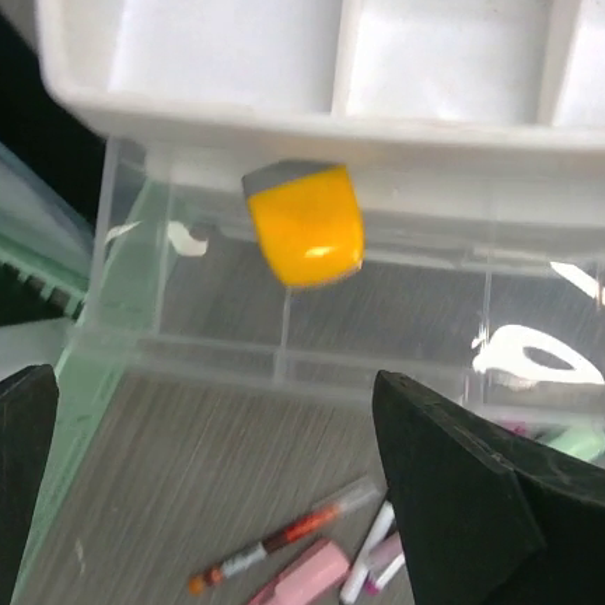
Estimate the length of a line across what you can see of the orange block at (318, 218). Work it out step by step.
Real size ≈ 4.3 cm
Edges: (256, 237), (359, 207)
Size in the image = √((359 - 256)² + (237 - 207)²) = 107 px
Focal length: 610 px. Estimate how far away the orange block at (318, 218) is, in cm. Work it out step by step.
Depth = focal length × real size / size in the image = 610 × 4.3 / 107 = 24.5 cm
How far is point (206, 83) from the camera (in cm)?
21.5
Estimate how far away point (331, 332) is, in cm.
40.0
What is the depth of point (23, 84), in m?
0.259
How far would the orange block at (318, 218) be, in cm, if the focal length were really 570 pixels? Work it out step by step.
Depth = focal length × real size / size in the image = 570 × 4.3 / 107 = 22.9 cm
